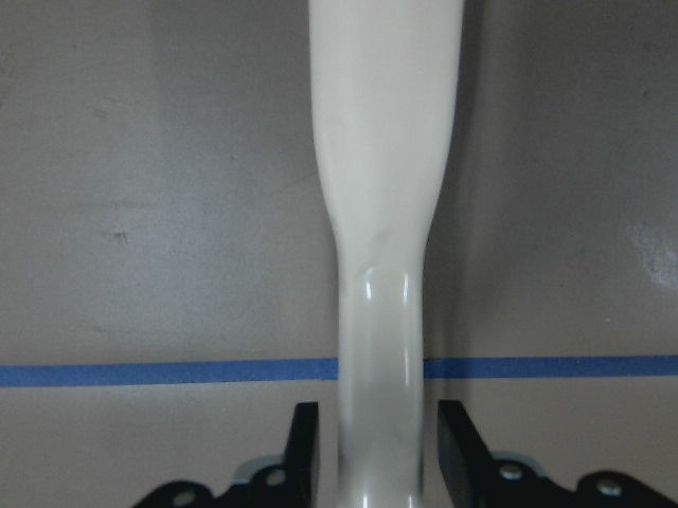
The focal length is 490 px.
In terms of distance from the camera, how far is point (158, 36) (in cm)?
16.5

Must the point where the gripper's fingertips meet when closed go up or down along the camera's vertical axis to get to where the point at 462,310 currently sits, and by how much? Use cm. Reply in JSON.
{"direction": "up", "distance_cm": 3.5}

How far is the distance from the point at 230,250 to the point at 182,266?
2.0cm

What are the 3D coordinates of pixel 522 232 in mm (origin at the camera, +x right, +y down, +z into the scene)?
(70, -8, 190)

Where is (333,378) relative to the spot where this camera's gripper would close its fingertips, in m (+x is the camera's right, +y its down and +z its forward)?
(-0.015, -0.006, 0.046)

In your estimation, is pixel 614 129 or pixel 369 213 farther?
pixel 614 129

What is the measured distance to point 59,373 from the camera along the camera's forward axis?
0.200 meters

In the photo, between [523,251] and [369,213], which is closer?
[369,213]

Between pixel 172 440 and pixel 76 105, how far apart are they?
140mm

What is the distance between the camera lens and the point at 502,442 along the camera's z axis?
8.61 inches

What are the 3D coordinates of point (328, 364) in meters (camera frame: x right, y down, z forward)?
(-0.005, 0.046, 0.204)

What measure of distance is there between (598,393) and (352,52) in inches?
7.06

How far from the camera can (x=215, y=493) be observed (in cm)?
22.0

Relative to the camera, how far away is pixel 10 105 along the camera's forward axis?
0.170 metres

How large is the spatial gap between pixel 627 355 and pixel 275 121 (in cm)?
17.3

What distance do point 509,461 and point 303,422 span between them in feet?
0.187

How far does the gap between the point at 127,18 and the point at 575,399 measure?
229 mm

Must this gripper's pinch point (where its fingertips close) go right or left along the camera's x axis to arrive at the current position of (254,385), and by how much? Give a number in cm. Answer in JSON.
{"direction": "left", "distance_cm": 4.8}

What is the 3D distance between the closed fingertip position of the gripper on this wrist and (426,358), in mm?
53

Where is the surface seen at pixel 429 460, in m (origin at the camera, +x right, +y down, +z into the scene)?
(0.039, 0.092, 0.219)

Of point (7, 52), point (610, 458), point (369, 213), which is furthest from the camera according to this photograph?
point (610, 458)

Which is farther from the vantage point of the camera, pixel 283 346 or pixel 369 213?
pixel 283 346

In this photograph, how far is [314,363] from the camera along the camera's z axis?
20.3 cm

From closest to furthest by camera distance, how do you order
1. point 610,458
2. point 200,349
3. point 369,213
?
point 369,213 < point 200,349 < point 610,458

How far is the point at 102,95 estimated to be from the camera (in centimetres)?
17.0

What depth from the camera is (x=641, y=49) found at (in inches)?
6.79

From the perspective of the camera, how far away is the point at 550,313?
20.1 cm
